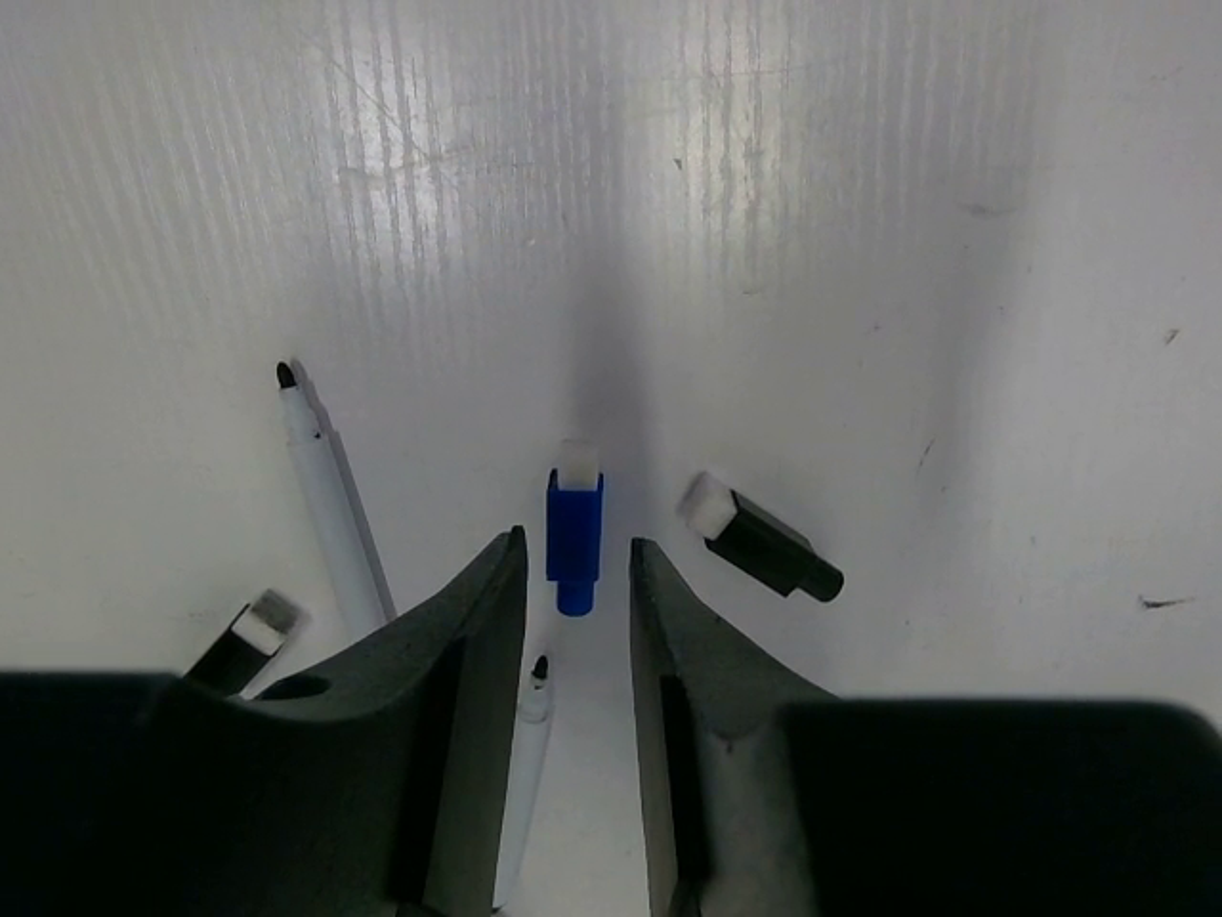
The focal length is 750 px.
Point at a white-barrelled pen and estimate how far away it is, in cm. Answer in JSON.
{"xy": [319, 478], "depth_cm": 16.8}
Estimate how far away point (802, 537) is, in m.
0.176
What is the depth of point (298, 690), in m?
0.075
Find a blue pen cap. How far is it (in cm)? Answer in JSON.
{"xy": [575, 511], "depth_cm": 16.4}
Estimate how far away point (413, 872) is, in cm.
7.2
